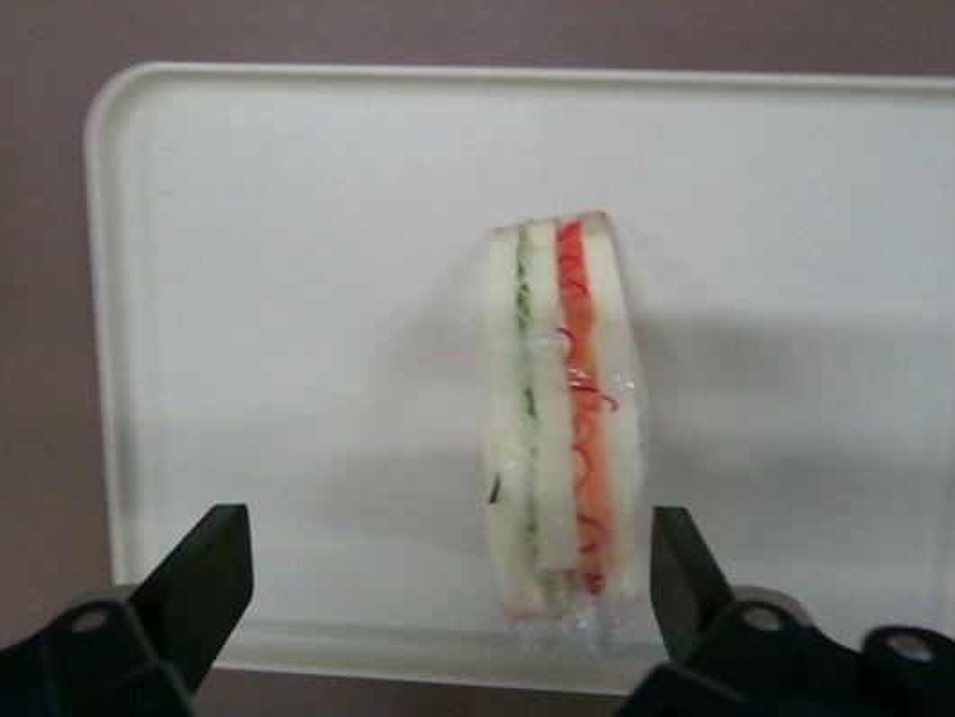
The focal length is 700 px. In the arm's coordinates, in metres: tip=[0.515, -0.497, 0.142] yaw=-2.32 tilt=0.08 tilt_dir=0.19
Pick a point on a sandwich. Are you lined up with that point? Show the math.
Sandwich: pixel (564, 427)
Going straight down, the gripper lands at: (482, 434)
Offset right in the image ≈ 0.026 m
Offset up in the image ≈ 0.003 m
Image right, in the arm's axes = (cos(yaw), sin(yaw)) = (cos(-2.32), sin(-2.32)) = (-0.681, -0.732)
Image up, in the arm's axes = (-sin(yaw), cos(yaw)) = (0.732, -0.681)
Move = offset right · image right + offset up · image up = 0.026 · (-0.681, -0.732) + 0.003 · (0.732, -0.681) = (-0.016, -0.021) m
Target = tip + move = (0.515, -0.497) + (-0.016, -0.021) = (0.499, -0.518) m
Distance to move = √((-0.016)² + (-0.021)²) = 0.026 m
Lined up (within 0.02 m)? 0.026 ≥ 0.02, so no
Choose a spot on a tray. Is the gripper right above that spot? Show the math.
Tray: pixel (179, 305)
Going straight down, the gripper lands at: (482, 434)
Offset right in the image ≈ -0.138 m
Offset up in the image ≈ 0.032 m
Image right, in the arm's axes = (cos(yaw), sin(yaw)) = (cos(-2.32), sin(-2.32)) = (-0.681, -0.732)
Image up, in the arm's axes = (-sin(yaw), cos(yaw)) = (0.732, -0.681)
Move = offset right · image right + offset up · image up = -0.138 · (-0.681, -0.732) + 0.032 · (0.732, -0.681) = (0.117, 0.079) m
Target = tip + move = (0.515, -0.497) + (0.117, 0.079) = (0.632, -0.418) m
Distance to move = √(0.117² + 0.079²) = 0.141 m
Lined up (within 0.02 m)? 0.141 ≥ 0.02, so no
